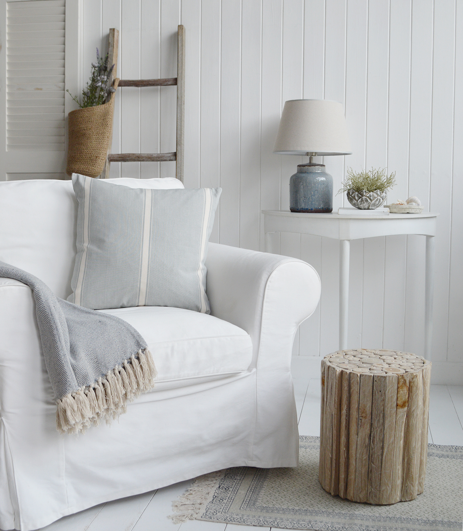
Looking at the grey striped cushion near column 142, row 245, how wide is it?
about 0.45 m
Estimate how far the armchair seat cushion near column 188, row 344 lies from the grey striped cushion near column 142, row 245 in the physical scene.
about 0.44 m
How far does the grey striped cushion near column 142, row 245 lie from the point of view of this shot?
about 2.78 m
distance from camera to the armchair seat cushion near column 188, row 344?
about 2.51 m
